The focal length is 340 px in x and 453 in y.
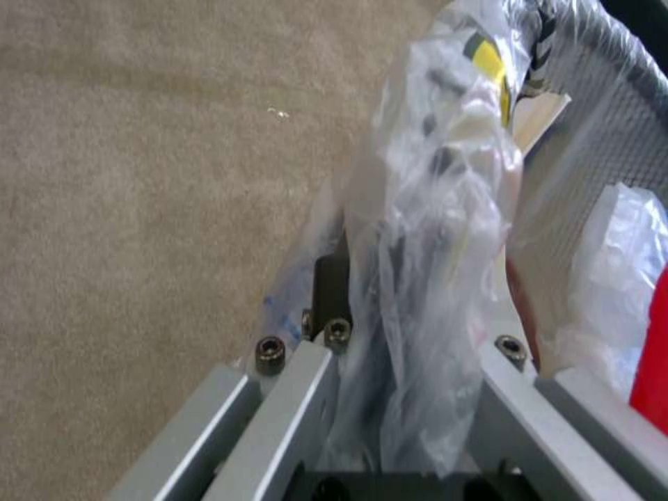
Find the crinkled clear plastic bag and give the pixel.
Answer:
[432, 278]

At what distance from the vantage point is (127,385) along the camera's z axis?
1.204ft

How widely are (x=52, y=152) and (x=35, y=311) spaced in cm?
16.1

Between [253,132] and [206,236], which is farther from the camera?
[253,132]

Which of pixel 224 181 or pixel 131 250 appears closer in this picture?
pixel 131 250

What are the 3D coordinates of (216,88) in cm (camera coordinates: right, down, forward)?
(-20.0, -20.6, 58.1)

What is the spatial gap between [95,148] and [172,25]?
244mm

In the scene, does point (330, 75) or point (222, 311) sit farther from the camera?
point (330, 75)

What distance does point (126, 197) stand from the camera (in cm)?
44.4

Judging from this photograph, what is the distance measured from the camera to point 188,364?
15.77 inches

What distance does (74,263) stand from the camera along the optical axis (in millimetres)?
389

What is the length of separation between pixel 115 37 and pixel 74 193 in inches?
9.06

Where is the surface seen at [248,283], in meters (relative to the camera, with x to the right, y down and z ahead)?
(-0.118, 0.036, 0.472)

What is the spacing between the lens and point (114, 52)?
1.705ft

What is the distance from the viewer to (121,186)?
1.464ft

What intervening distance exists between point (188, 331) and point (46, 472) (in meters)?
0.157

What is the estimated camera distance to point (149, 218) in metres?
0.446

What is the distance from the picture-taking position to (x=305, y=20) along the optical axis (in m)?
0.774
